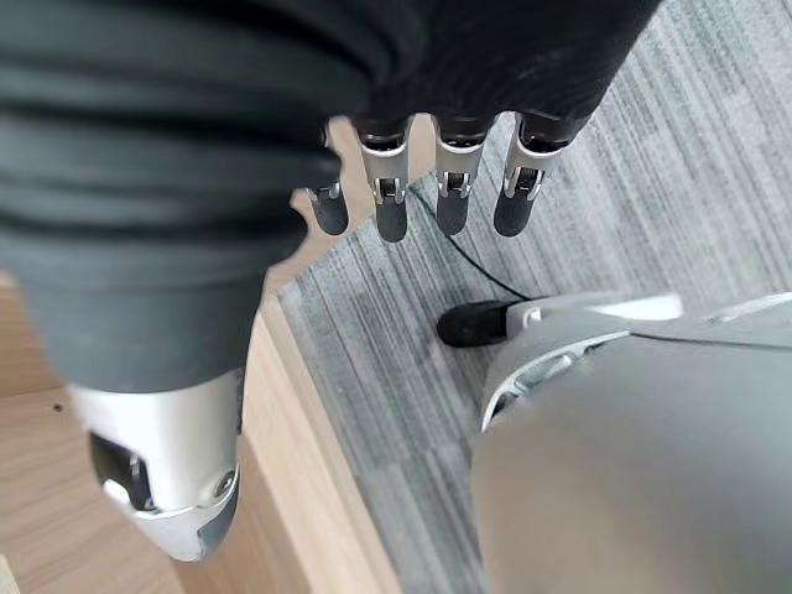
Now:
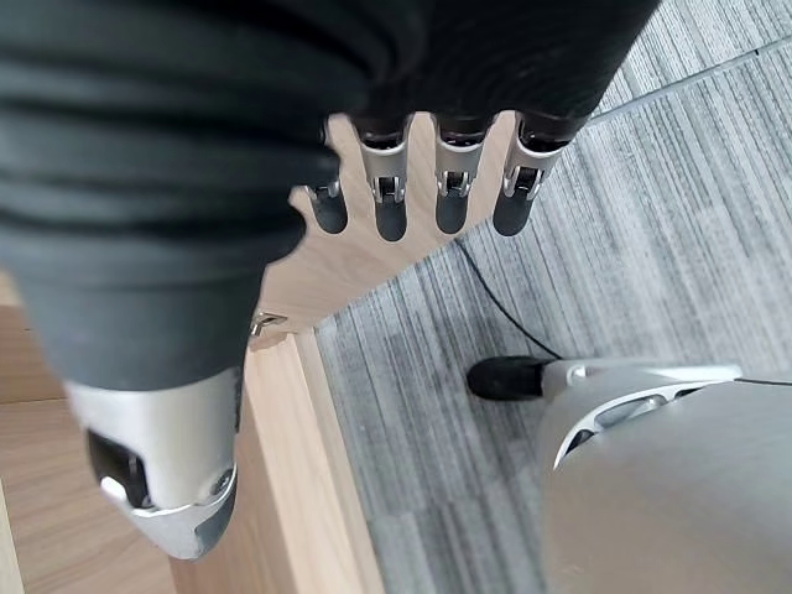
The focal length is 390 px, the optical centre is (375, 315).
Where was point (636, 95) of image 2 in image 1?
hidden
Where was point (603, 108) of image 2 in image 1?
hidden
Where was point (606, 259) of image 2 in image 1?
[560, 194]
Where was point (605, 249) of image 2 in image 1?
[559, 184]
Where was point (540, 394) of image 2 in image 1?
[505, 336]
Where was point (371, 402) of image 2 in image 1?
[346, 364]
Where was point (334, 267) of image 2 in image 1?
hidden
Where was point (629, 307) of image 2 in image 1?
[585, 240]
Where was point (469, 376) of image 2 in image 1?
[439, 327]
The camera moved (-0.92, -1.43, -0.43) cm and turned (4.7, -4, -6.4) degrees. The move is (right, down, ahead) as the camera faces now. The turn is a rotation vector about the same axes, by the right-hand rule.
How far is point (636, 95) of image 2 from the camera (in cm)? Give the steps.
Match in image 1: hidden, so can't triangulate
Depth ≈ 55.3 cm
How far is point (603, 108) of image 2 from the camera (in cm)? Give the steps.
Match in image 1: hidden, so can't triangulate
Depth ≈ 56.5 cm
